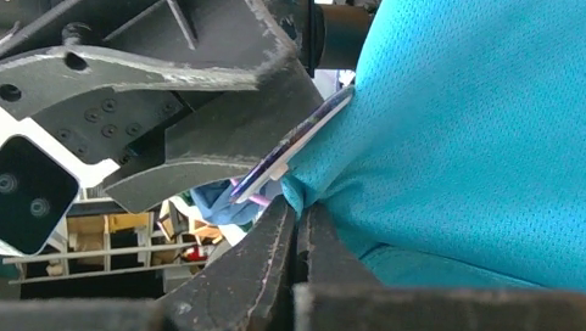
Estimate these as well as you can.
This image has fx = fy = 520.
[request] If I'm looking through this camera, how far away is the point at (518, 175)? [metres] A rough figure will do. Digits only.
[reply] 0.16
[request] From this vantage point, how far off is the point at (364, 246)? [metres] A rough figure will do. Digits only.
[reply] 0.15
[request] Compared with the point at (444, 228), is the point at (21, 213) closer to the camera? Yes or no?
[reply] No.
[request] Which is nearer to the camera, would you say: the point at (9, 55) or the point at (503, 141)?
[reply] point at (503, 141)
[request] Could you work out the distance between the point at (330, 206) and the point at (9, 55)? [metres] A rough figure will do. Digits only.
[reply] 0.13
